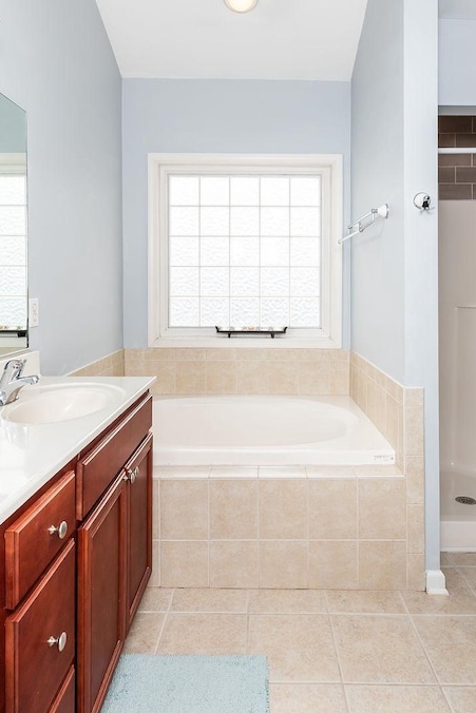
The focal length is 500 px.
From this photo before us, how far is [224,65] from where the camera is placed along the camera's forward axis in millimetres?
2780

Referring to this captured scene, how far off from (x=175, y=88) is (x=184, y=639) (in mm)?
2804

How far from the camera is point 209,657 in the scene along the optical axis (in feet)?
5.81

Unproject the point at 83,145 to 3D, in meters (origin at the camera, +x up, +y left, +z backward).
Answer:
(1.02, 0.74, -2.31)

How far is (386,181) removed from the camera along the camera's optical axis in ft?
7.29

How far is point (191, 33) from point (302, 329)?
185 centimetres

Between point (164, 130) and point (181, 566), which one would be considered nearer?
point (181, 566)

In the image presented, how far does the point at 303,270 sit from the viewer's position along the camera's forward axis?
319 centimetres

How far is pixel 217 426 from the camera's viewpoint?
120 inches

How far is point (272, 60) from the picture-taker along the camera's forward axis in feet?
8.99

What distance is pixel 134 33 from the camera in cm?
259

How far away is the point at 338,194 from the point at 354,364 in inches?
41.0

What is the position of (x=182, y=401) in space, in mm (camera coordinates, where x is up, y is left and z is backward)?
(-255, 331, -3018)

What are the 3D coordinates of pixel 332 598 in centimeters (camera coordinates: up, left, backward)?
(-95, -38, -210)

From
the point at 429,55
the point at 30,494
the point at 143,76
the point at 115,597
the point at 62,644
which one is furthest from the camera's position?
the point at 143,76

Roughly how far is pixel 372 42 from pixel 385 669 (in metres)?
2.67

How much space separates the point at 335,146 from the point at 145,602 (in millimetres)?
2589

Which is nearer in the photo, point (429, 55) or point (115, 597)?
point (115, 597)

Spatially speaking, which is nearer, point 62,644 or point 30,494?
point 30,494

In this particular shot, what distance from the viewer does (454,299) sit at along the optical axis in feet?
9.42

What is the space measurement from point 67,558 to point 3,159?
50.1 inches

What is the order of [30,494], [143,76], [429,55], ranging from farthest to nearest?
[143,76]
[429,55]
[30,494]

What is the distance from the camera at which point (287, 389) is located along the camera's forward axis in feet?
10.3
